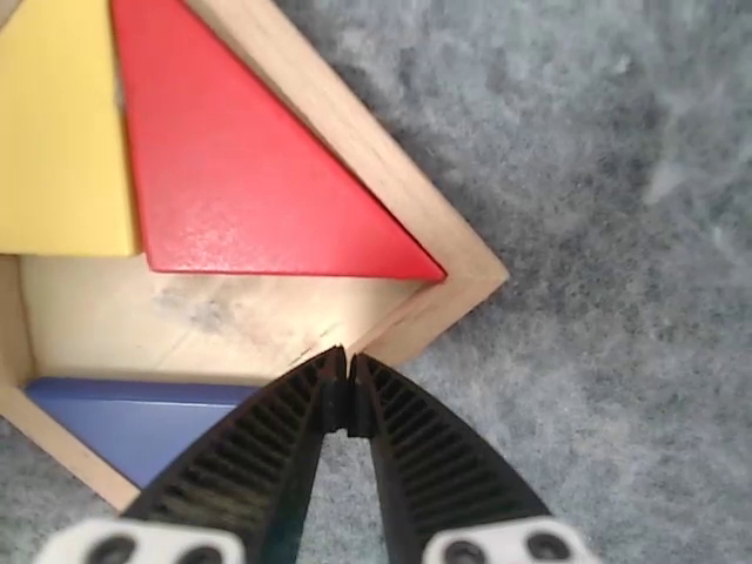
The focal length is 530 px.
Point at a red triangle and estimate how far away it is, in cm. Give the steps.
Position in the image: (248, 176)
Opposite edges: (148, 264), (298, 119)
Apparent span = √((298 − 148)² + (264 − 119)²) = 209 px
Actual span ≈ 4.8 cm
Depth = focal length × actual span / apparent span = 530 × 4.8 / 209 = 12.2 cm
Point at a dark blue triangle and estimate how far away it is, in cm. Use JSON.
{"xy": [129, 416], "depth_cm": 13.9}
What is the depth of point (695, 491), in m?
0.146
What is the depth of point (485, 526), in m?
0.077
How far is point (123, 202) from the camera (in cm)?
11.9
